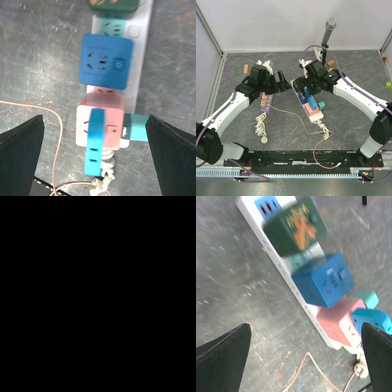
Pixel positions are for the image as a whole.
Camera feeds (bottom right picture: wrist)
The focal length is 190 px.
What does the dark green adapter seen at (294, 225) measure lengthwise (inches)? Roughly 3.0 inches.
How broad is the dark green adapter seen at (294, 225) (inches)? Roughly 2.1 inches.
